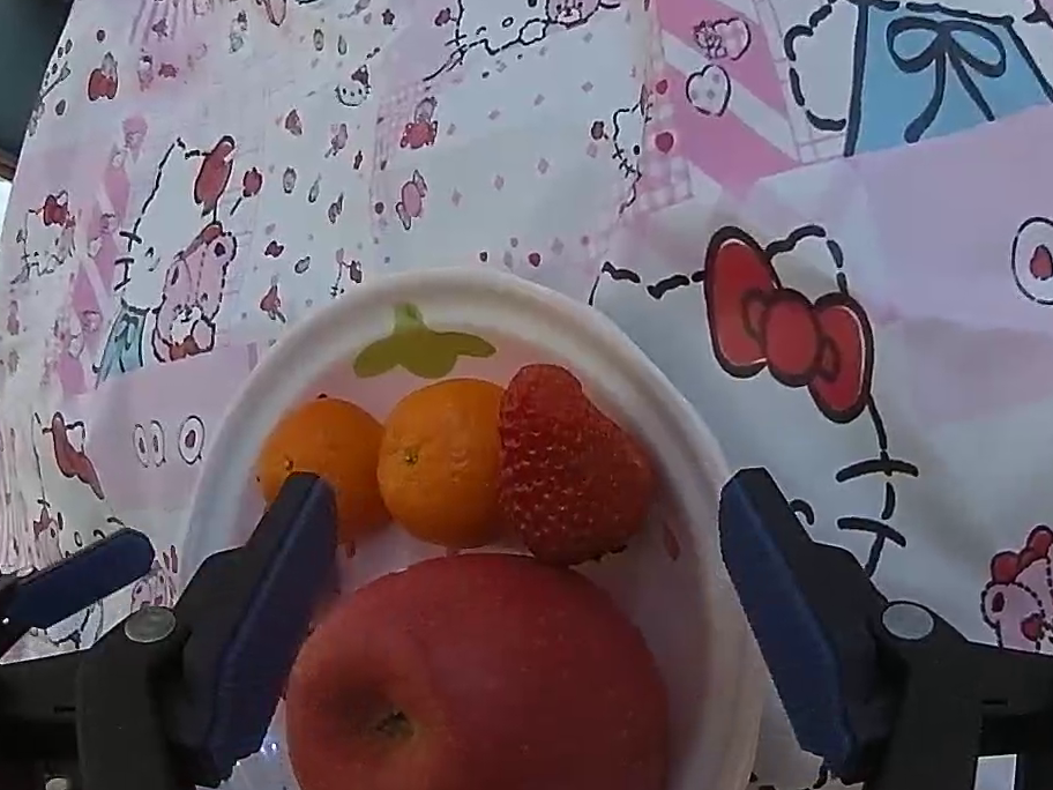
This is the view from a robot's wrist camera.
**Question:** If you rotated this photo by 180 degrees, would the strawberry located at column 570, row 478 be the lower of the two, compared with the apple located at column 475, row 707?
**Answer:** Yes.

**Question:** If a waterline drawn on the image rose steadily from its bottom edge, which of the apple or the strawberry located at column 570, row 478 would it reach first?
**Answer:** The apple.

